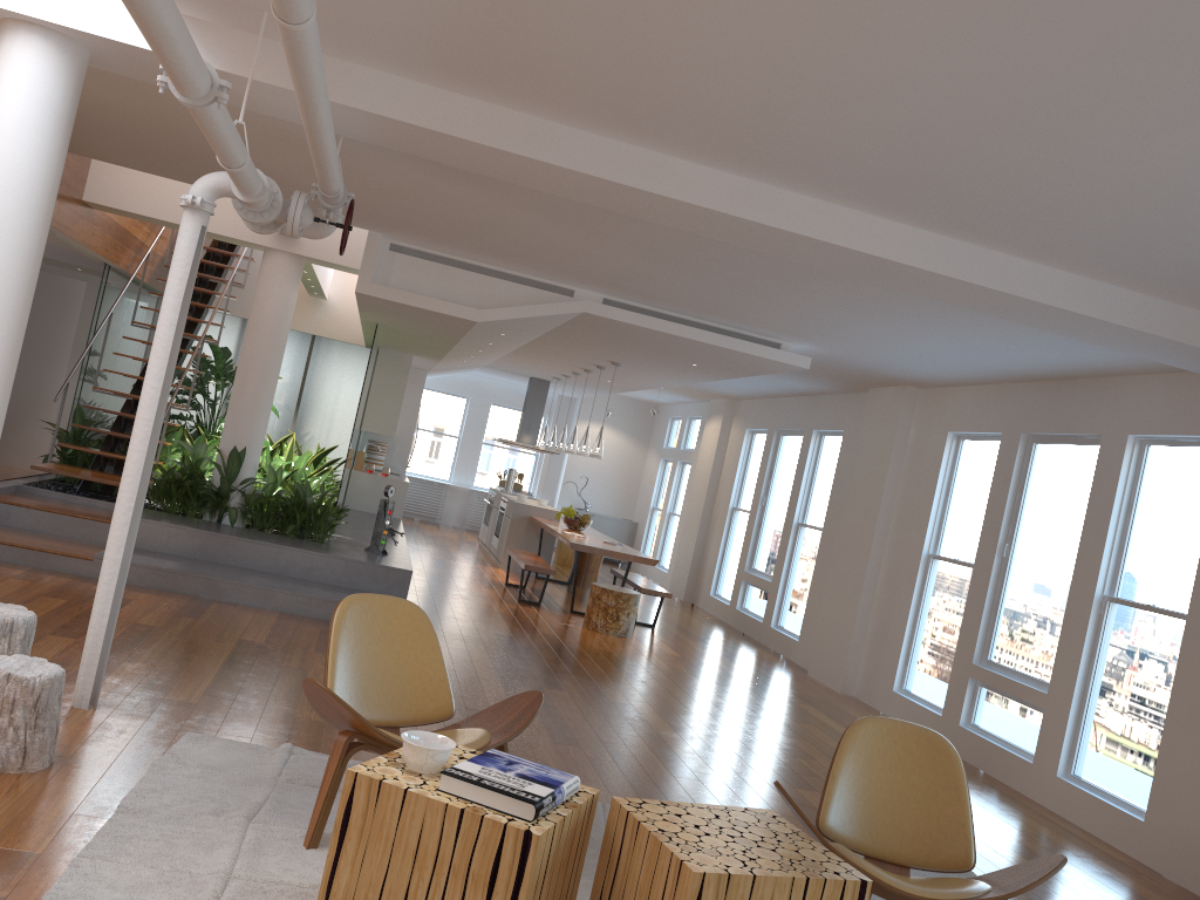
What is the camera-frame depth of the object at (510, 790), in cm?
279.0
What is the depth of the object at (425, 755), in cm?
282.3
